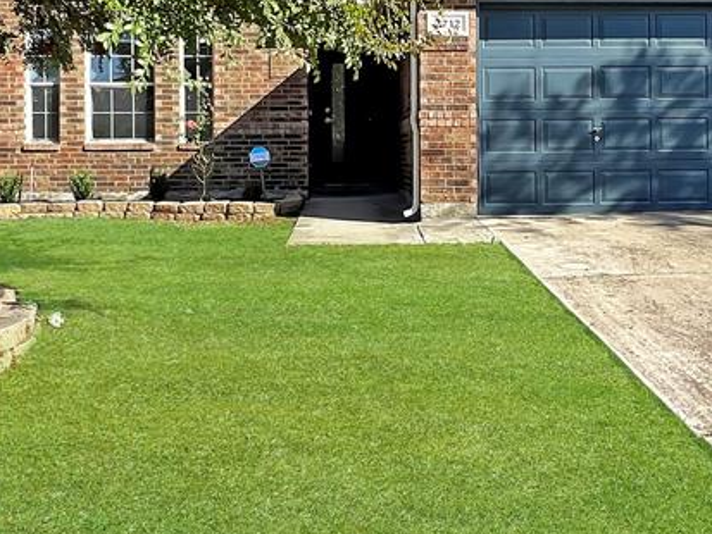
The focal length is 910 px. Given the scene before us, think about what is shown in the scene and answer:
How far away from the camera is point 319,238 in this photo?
9211 millimetres

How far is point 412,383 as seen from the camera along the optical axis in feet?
14.8

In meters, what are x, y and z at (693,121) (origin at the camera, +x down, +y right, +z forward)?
(-1.71, 3.96, 10.42)

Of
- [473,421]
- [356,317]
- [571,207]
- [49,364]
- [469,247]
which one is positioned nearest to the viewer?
[473,421]

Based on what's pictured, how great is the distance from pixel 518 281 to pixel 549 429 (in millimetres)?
3123

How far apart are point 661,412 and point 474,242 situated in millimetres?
4862

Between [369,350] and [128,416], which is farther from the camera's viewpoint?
[369,350]

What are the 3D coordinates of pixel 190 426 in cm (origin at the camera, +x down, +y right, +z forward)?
(66, -69, 399)

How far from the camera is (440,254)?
819 cm

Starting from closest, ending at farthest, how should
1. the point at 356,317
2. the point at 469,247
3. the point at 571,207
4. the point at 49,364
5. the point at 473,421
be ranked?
the point at 473,421 → the point at 49,364 → the point at 356,317 → the point at 469,247 → the point at 571,207

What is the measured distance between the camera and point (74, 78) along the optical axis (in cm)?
1315

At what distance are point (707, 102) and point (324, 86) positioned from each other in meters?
7.32

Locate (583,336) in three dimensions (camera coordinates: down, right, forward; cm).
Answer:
(39, 131, 529)

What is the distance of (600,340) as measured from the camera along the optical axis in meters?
5.20

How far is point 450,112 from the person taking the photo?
10187 millimetres

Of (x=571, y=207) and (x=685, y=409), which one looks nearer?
(x=685, y=409)

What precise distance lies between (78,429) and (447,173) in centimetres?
696

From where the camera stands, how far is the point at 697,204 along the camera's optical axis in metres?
10.6

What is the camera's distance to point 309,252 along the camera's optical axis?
8.44 m

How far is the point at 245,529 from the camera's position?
306 centimetres

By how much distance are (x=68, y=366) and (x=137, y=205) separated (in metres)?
6.73

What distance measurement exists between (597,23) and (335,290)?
216 inches
